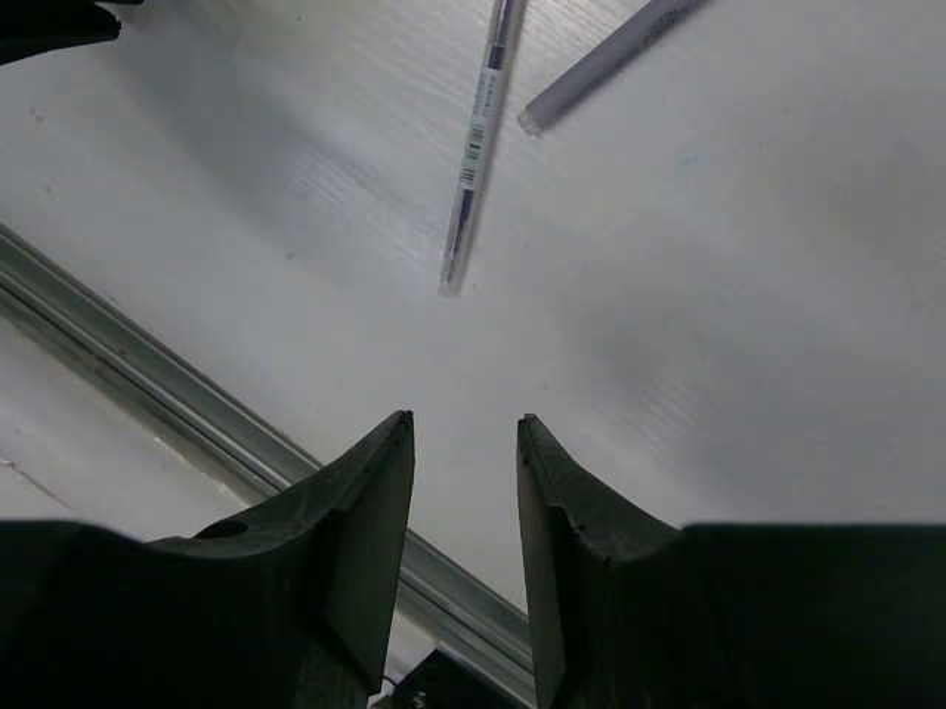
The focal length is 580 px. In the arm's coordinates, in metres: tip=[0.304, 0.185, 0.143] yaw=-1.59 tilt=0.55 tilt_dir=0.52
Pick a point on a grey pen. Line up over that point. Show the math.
Grey pen: at (652, 22)
Spot straight below the gripper: (561, 286)
Error right in the image ≈ 0.029 m
Error up in the image ≈ 0.103 m
Image right, in the arm's axes = (cos(yaw), sin(yaw)) = (cos(-1.59), sin(-1.59)) = (-0.019, -1.000)
Image up, in the arm's axes = (-sin(yaw), cos(yaw)) = (1.000, -0.019)
Move = error right × image right + error up × image up = 0.029 × (-0.019, -1.000) + 0.103 × (1.000, -0.019) = (0.102, -0.031) m
New position = tip + move = (0.304, 0.185) + (0.102, -0.031) = (0.406, 0.154) m
Distance to move = √(0.102² + (-0.031)²) = 0.107 m
Lined up already (within 0.02 m)? 0.107 ≥ 0.02, so no
